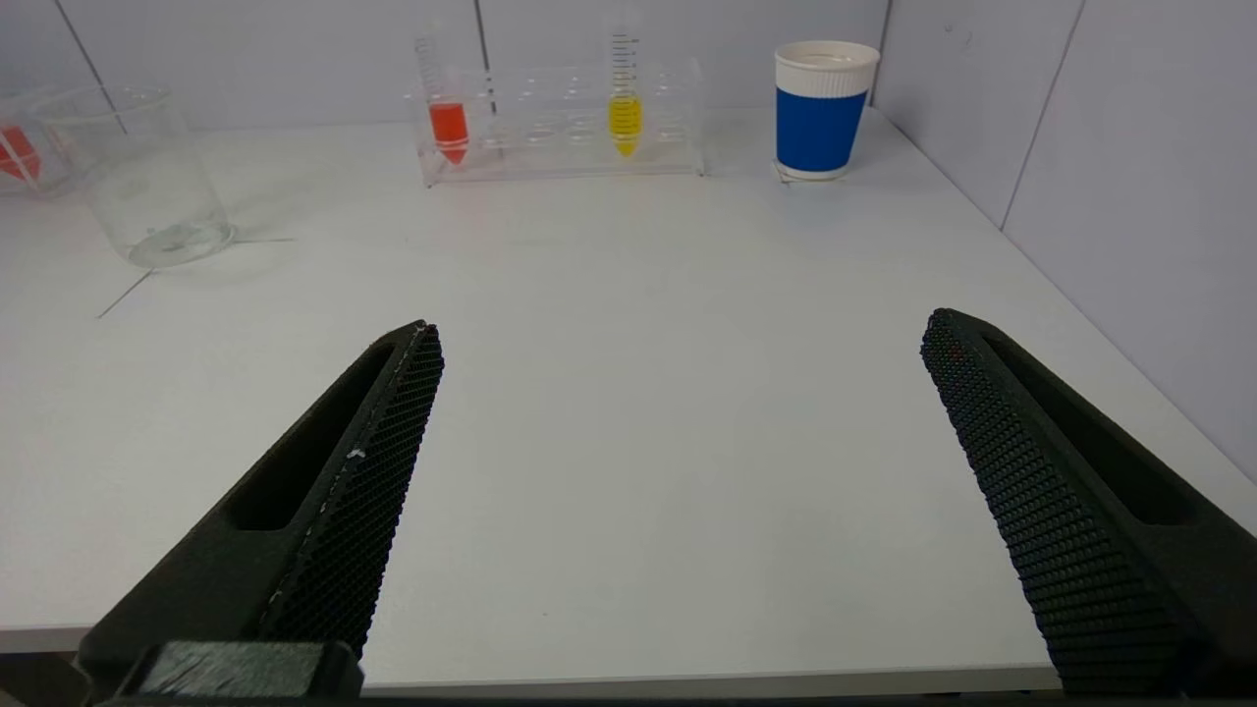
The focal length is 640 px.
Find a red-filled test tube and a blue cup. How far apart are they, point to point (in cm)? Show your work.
Red-filled test tube: at (447, 114), depth ≈ 51.6 cm
Blue cup: at (827, 70), depth ≈ 45.5 cm
Offset in the image plane ≈ 28.9 cm
Depth offset = 51.6 - 45.5 = 6.1 cm
Straight-line distance = sqrt(offset in the image plane^2 + depth offset^2) = sqrt(28.9^2 + 6.1^2) = 29.5 cm
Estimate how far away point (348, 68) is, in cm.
64.3
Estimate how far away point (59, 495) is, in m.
0.28
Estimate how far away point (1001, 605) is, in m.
0.22
